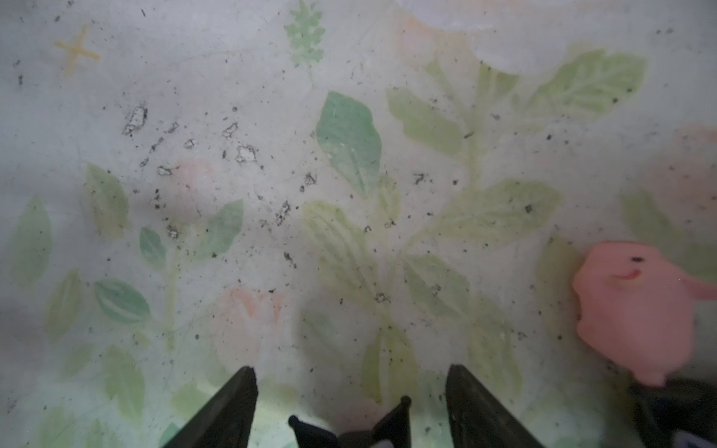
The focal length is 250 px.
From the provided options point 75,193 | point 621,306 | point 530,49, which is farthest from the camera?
point 75,193

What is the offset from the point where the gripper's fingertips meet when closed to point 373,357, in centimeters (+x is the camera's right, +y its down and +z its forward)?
(1.2, 0.4, 2.7)

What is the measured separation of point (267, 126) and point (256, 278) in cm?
7.6

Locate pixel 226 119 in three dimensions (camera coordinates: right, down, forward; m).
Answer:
(-0.069, -0.060, 0.137)

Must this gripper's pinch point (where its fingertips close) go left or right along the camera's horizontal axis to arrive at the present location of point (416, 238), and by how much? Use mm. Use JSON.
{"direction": "right", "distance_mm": 33}

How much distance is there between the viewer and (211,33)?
0.464 ft

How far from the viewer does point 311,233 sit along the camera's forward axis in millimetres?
128

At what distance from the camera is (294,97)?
0.134m

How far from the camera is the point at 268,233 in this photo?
131 millimetres

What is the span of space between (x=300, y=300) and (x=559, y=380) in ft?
0.408

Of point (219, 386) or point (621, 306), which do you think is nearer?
point (621, 306)

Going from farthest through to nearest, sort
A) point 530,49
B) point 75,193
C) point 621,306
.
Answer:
point 75,193, point 530,49, point 621,306

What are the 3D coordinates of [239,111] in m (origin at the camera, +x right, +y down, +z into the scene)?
(-0.061, -0.064, 0.137)

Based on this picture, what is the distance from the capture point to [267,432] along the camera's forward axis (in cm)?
12.4

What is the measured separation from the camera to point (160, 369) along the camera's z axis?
0.434 feet

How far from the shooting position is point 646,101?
116 mm

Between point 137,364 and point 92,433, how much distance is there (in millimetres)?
43

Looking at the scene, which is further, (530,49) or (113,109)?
(113,109)

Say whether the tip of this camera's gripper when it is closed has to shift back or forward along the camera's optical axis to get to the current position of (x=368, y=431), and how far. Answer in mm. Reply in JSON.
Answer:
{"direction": "forward", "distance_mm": 25}

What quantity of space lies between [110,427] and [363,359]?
0.459 feet

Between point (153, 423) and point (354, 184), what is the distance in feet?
0.513

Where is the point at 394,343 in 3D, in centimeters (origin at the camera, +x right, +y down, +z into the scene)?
(2.1, 4.8, 12.1)

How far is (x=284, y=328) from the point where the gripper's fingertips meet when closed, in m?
0.047

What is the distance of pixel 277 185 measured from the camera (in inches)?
5.19

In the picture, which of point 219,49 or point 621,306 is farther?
point 219,49

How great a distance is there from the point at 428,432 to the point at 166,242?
0.160 metres

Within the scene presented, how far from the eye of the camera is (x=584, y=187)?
4.59 inches
